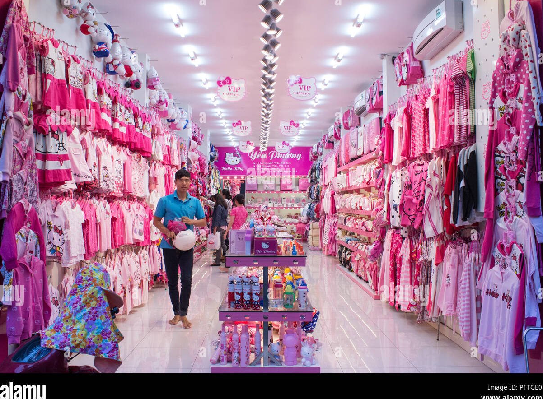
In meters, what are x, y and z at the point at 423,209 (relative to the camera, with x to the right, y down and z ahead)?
(1.66, 0.11, 4.06)

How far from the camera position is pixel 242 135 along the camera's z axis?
9429 mm

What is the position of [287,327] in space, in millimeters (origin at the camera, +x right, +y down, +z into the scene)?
(131, 1046, 3052)

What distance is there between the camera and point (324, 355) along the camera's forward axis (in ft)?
11.1

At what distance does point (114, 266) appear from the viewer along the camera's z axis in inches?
177

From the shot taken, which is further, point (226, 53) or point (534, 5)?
point (226, 53)

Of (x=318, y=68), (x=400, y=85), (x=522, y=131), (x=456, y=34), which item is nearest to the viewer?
(x=522, y=131)

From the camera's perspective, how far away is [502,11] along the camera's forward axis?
309 centimetres

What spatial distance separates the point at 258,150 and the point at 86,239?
38.6ft

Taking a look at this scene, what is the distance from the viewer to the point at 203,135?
1194 cm

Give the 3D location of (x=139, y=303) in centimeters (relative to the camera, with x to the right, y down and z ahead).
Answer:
(-177, 141, 502)

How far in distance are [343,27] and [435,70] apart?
1470 mm

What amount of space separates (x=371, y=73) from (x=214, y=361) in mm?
5779

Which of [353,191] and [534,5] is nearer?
[534,5]

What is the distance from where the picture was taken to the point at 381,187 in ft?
19.1

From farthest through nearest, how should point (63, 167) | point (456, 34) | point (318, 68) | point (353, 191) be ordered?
point (353, 191) → point (318, 68) → point (456, 34) → point (63, 167)

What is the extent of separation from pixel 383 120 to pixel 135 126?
3727 mm

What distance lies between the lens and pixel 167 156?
6568 mm

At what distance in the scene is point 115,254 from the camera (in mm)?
4638

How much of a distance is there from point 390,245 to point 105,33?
14.7 ft

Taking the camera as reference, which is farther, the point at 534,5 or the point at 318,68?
the point at 318,68

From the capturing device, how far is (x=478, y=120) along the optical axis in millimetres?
3475

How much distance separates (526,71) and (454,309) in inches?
84.8
